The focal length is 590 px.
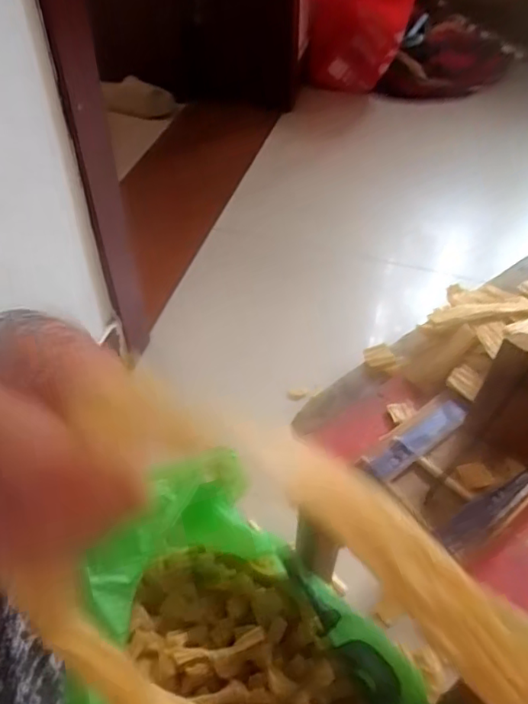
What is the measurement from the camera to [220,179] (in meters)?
1.343

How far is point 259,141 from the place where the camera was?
1.487 meters

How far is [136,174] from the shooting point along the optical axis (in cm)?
145.2

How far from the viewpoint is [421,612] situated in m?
0.152

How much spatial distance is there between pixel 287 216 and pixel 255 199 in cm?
8.9

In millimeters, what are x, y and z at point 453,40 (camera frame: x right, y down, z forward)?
(536, -879, 1661)

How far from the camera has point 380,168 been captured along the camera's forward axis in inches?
61.29

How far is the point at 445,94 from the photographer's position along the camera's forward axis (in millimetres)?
1739

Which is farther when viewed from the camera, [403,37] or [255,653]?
[403,37]

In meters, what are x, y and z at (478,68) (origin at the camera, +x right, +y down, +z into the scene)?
(0.613, -0.810, 1.677)

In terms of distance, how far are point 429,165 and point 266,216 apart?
487 millimetres

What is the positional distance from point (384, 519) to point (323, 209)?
140.8 centimetres

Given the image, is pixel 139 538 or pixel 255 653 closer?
pixel 139 538

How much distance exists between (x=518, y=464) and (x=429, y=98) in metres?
1.659

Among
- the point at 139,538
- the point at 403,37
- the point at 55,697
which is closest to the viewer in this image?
the point at 55,697

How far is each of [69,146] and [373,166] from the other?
3.206ft

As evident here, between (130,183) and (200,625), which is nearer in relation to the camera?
(200,625)

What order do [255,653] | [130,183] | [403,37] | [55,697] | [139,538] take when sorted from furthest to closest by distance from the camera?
1. [403,37]
2. [130,183]
3. [255,653]
4. [139,538]
5. [55,697]

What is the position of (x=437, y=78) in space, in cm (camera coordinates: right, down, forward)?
(50.4, -79.4, 170.9)

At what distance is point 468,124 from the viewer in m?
1.548

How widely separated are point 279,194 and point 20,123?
33.11 inches

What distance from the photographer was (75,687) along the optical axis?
0.428 metres

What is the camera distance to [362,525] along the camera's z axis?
15.3 cm
